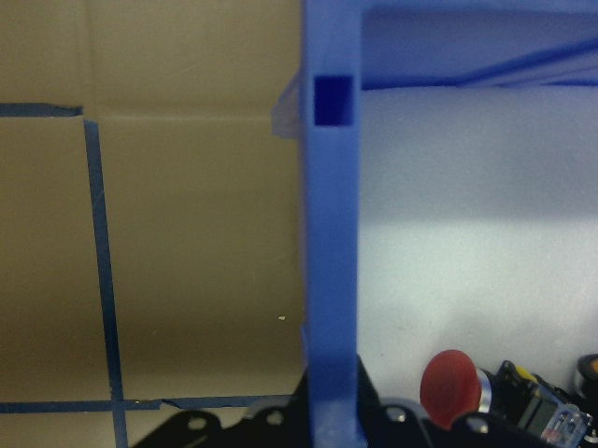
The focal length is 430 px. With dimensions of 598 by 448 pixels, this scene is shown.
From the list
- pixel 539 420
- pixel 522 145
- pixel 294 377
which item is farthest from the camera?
pixel 522 145

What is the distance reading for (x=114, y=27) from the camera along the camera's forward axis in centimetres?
30.8

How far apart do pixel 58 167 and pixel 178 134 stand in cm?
9.3

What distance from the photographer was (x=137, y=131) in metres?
0.322

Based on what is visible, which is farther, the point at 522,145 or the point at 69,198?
the point at 69,198

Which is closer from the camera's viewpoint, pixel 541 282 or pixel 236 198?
pixel 541 282

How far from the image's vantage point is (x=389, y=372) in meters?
0.229

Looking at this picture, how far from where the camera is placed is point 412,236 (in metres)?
0.216

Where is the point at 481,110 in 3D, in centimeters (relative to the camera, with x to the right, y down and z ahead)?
(8.5, -5.4, 20.5)

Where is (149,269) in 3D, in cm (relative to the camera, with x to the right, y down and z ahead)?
(-12.1, 3.6, 34.1)

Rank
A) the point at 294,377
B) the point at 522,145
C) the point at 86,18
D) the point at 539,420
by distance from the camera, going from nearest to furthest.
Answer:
the point at 294,377 < the point at 539,420 < the point at 522,145 < the point at 86,18

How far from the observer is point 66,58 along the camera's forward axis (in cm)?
30.9

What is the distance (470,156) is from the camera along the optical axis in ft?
0.687

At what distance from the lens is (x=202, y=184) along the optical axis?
332mm

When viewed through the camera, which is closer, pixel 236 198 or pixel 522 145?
pixel 522 145

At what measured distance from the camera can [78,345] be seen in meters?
0.349

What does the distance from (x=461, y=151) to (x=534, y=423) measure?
0.414ft

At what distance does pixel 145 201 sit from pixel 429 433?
28.0cm

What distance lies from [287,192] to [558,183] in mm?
186

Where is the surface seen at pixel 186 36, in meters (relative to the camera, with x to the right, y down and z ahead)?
(-0.084, -0.135, 0.312)

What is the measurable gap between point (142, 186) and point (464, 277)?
0.782ft

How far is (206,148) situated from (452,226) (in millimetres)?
194

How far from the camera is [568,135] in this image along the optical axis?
0.692ft
